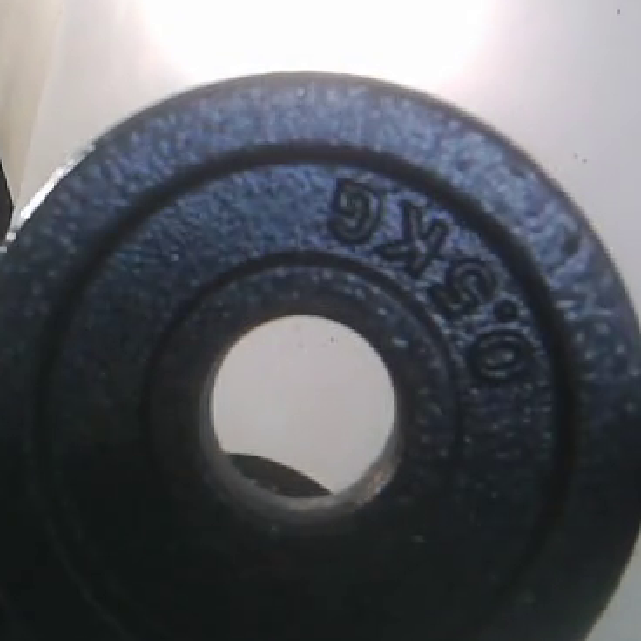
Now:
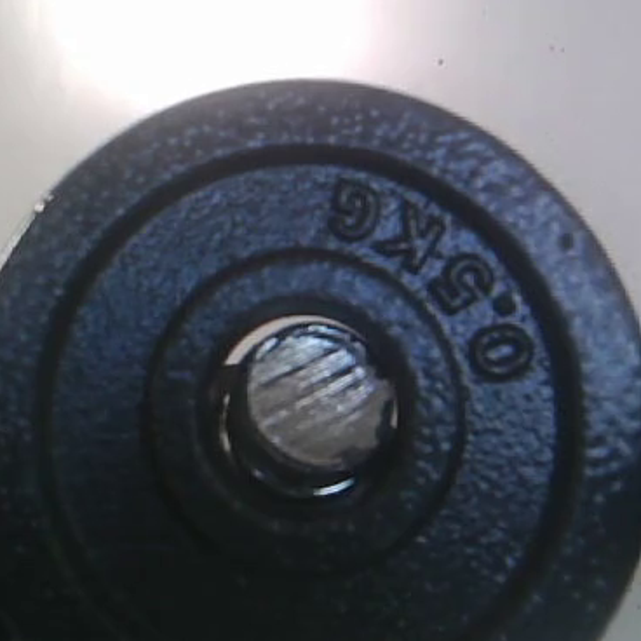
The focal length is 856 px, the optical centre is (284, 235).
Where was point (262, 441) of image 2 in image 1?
moved
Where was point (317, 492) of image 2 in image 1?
moved
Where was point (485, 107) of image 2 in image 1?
hidden
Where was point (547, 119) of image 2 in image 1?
hidden
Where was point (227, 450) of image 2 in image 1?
moved
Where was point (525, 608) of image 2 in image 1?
moved
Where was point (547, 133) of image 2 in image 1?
hidden
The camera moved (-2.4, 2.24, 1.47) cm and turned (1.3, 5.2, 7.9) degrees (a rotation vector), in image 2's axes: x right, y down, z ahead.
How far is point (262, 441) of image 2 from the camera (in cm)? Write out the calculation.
Same point in image 1: it moved, so can't triangulate
Depth ≈ 8.6 cm
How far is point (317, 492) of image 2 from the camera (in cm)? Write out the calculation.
Same point in image 1: it moved, so can't triangulate
Depth ≈ 8.7 cm
